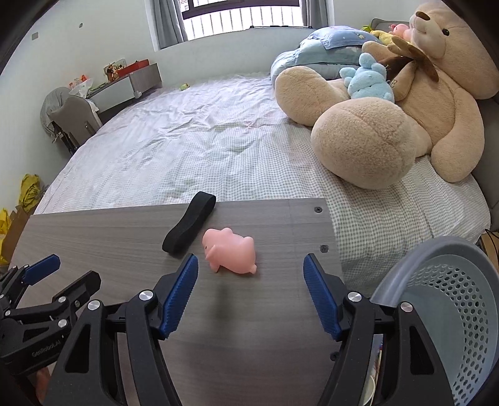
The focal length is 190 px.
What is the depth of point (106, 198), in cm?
40.9
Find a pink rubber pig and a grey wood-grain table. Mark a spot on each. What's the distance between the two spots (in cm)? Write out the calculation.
Pink rubber pig: pixel (230, 254), depth ≈ 14.1 cm
Grey wood-grain table: pixel (94, 237), depth ≈ 20.3 cm
Gap in the image plane ≈ 20.7 cm
Depth gap = 20.3 - 14.1 = 6.2 cm
Straight-line distance = sqrt(gap in the image plane^2 + depth gap^2) = sqrt(20.7^2 + 6.2^2) = 21.6 cm
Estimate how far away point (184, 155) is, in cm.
47.3
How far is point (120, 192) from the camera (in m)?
0.416
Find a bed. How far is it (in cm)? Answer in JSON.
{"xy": [203, 141], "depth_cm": 51.7}
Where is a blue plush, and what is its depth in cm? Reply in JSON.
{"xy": [367, 78], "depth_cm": 38.5}
